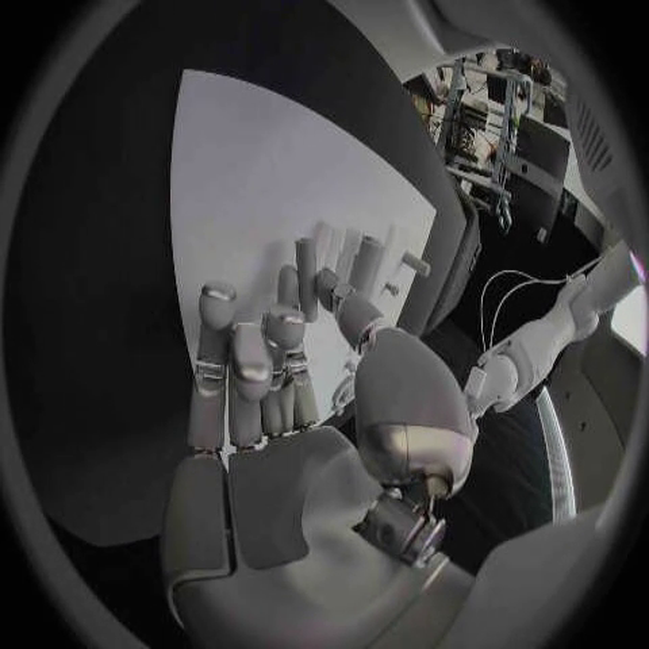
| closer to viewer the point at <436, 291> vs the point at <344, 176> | The point at <344, 176> |
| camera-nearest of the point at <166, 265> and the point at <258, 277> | The point at <166, 265> |
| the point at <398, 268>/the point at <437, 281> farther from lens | The point at <437, 281> |
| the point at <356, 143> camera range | 12.7 cm |
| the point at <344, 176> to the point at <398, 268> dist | 17.2 cm |
